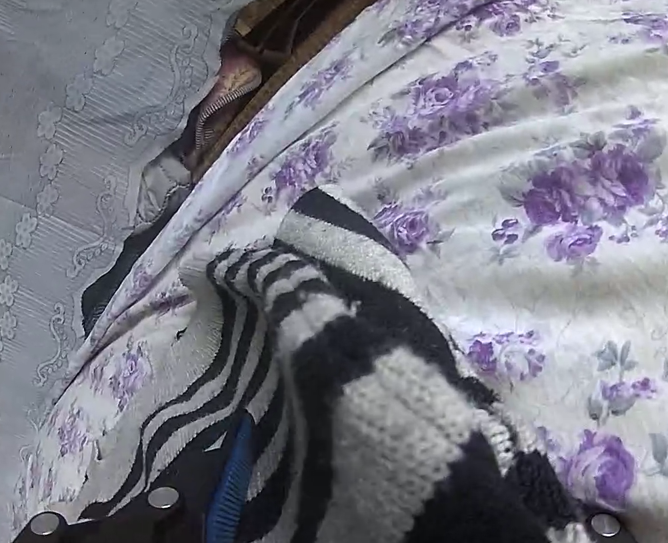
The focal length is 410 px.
Which of the surface at (515, 205) and the surface at (521, 393) is the camera farther from? Reply in plain English. It's the surface at (515, 205).
How far apart, point to point, are the surface at (521, 393) and the surface at (569, 196)? (Unit: cm) Reply in plain English. Looks like 6 cm.
How far is the surface at (301, 74) from me, looking through this camera? (Unit: cm) Reply in plain English. The camera is 29 cm from the surface at (301, 74).
distance camera the surface at (569, 196)
(Unit: cm) Reply in plain English. The depth is 11 cm.
The surface at (231, 343) and the surface at (47, 95): which of them is farther from the lens? Reply in plain English. The more distant is the surface at (47, 95).
How far away from the viewer does the surface at (262, 34) sit? (Unit: cm) Reply in plain English. I'd estimate 46 cm.
How far apart are the surface at (47, 95) and the surface at (231, 343) in real space, point to point? (Unit: cm) Reply in plain English. I get 48 cm.
